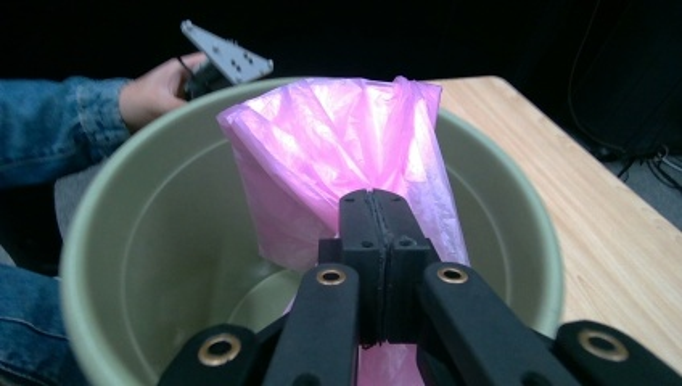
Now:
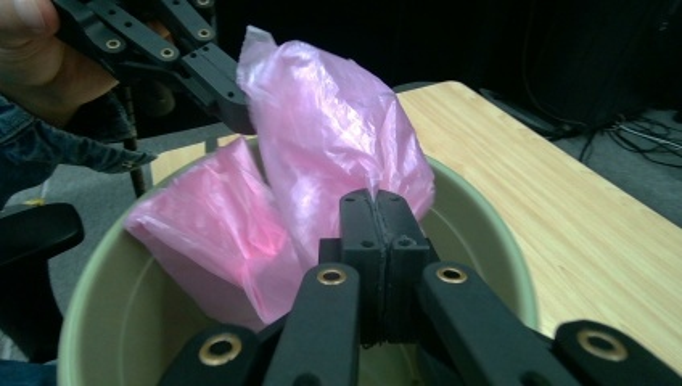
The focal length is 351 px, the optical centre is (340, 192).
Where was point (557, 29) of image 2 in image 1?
[614, 46]
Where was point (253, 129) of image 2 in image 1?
moved
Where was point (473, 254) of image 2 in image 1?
[498, 229]
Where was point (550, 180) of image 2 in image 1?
[582, 191]
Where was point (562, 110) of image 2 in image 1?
[602, 131]
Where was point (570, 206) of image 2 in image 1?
[598, 219]
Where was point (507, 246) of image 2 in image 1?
[539, 221]
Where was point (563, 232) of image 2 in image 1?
[587, 243]
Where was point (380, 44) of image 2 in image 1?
[425, 35]
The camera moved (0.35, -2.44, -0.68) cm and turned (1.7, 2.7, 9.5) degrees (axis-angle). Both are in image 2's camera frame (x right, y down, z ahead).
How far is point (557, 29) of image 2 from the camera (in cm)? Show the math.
In image 1: (614, 46)
Lens distortion: small
Without the rotation = (614, 46) rotated by (-1.7, -2.7, -9.5) degrees = (560, 23)
Disparity in y = 23 - 29 = -6 px, too small to triangulate
Depth ≈ 138.8 cm
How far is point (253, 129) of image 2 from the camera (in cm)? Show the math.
In image 1: it moved, so can't triangulate
Depth ≈ 16.3 cm
